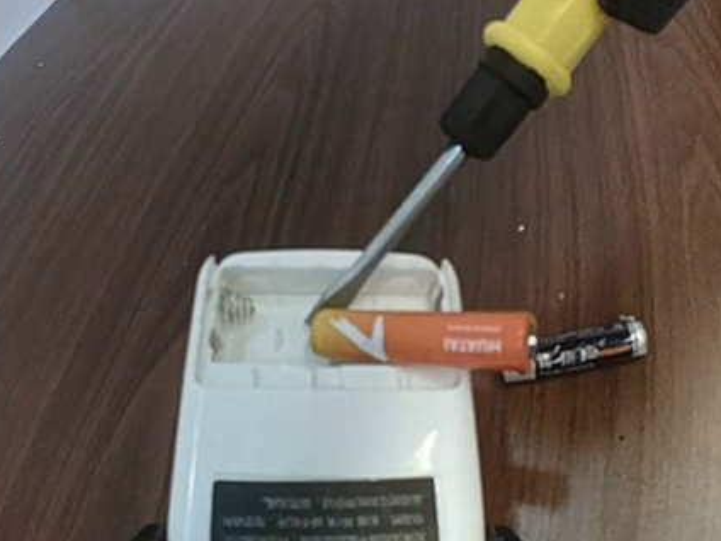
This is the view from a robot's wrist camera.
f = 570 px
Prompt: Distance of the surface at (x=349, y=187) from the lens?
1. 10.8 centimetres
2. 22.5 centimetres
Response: 2. 22.5 centimetres

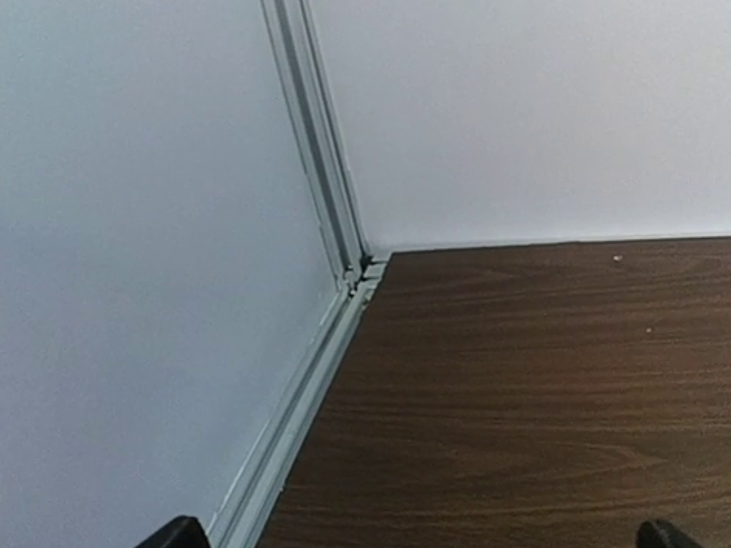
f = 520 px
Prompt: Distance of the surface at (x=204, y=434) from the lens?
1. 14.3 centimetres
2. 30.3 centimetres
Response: 2. 30.3 centimetres

